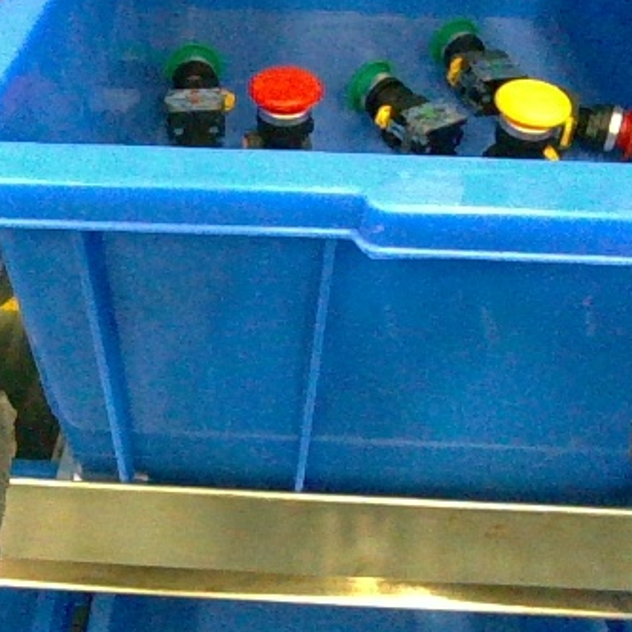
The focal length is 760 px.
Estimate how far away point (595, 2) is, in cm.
55.5
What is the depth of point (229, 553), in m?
0.289
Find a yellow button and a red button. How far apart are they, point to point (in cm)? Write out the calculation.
Yellow button: at (532, 103), depth: about 40.1 cm
Red button: at (282, 91), depth: about 40.9 cm
Gap across the image: about 13.3 cm
Depth gap = 40.9 - 40.1 = 0.8 cm
Total distance = sqrt(gap across the image^2 + depth gap^2) = sqrt(13.3^2 + 0.8^2) = 13.3 cm
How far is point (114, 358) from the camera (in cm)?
23.8
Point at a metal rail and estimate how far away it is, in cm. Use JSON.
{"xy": [131, 538], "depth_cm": 28.7}
